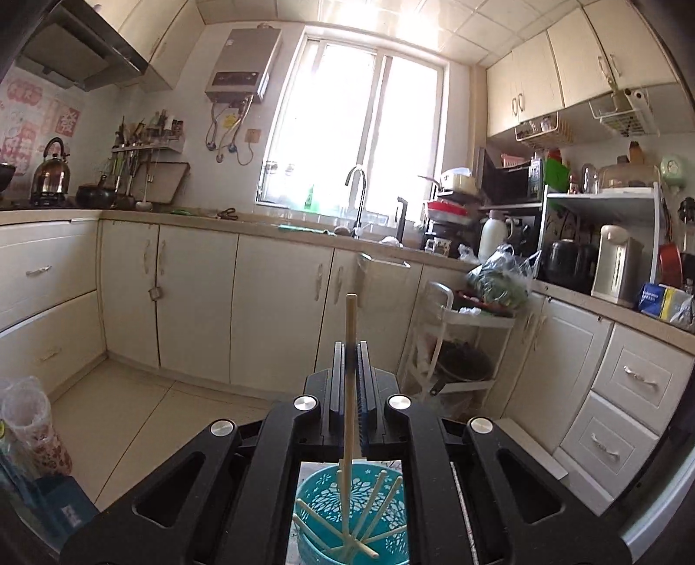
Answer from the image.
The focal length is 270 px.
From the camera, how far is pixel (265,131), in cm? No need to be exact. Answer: That's 136 cm.
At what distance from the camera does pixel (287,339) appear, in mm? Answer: Looks like 1057 mm.
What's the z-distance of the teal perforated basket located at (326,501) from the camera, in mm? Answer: It's roughly 204 mm from the lens.
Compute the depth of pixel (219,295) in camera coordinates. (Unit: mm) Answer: Its depth is about 984 mm.
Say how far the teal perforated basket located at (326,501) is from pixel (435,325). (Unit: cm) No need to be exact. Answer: 80 cm or so.
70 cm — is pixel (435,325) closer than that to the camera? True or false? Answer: False.
